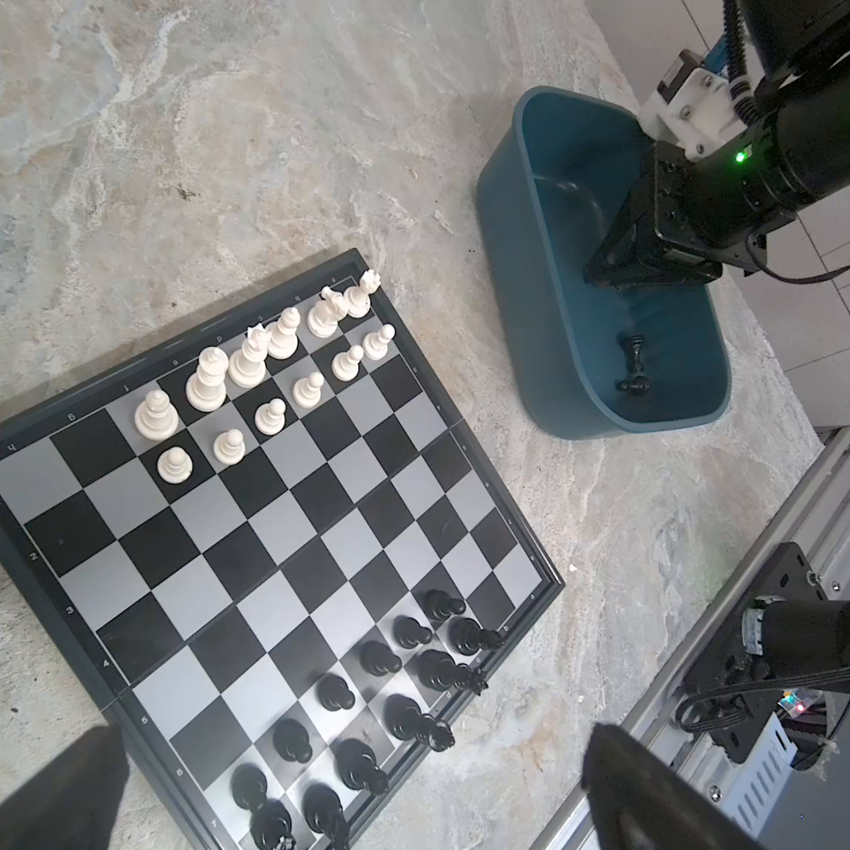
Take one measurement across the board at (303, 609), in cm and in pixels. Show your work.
True size ≈ 24.8 cm
Opposite edges: (144, 353), (407, 776)
Size in the image = √((407 - 144)² + (776 - 353)²) = 498 px
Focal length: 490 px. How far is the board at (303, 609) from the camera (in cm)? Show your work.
Depth = focal length × true size / size in the image = 490 × 24.8 / 498 = 24.4 cm
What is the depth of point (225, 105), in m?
0.33
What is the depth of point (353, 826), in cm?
24.4
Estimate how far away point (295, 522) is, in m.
0.27
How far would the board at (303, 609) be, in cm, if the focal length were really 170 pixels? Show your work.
Depth = focal length × true size / size in the image = 170 × 24.8 / 498 = 8.5 cm
